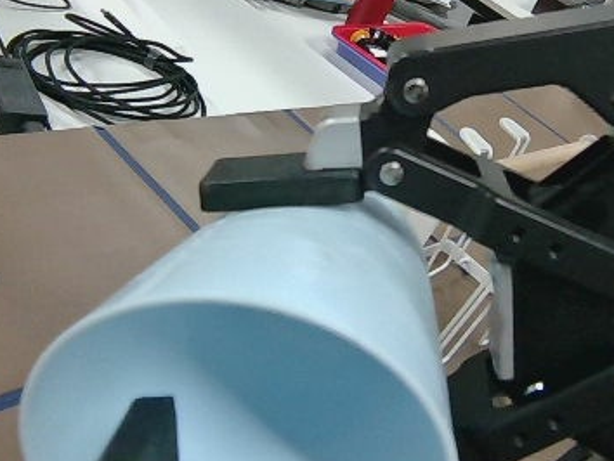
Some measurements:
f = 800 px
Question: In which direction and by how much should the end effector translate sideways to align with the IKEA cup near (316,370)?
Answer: Something like 0.9 in to the left.

